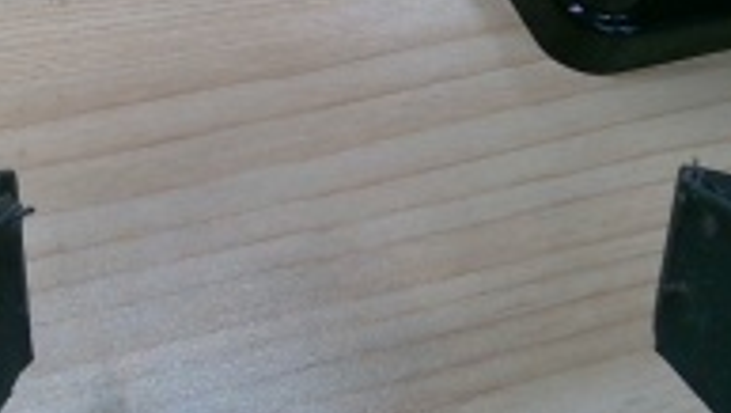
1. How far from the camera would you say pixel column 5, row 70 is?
6.4 inches from the camera.
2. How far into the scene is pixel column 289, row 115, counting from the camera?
Close to 6.6 inches.
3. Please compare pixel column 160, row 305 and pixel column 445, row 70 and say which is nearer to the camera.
pixel column 160, row 305
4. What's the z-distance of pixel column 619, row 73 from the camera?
7.3 inches, roughly.
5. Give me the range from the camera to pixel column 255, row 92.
Approximately 6.7 inches.
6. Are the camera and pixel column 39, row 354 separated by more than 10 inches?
Nope
